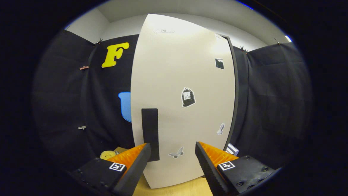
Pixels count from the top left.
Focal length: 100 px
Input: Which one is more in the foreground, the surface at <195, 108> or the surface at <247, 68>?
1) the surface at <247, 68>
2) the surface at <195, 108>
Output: 2
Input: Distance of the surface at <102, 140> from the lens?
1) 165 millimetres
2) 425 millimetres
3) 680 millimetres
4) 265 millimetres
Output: 3
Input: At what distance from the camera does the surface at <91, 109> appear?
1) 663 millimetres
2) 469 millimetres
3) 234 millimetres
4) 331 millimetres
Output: 1
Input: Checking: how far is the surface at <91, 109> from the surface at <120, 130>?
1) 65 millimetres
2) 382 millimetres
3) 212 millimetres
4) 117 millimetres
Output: 2
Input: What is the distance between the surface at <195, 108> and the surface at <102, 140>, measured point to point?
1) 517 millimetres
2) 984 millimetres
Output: 2
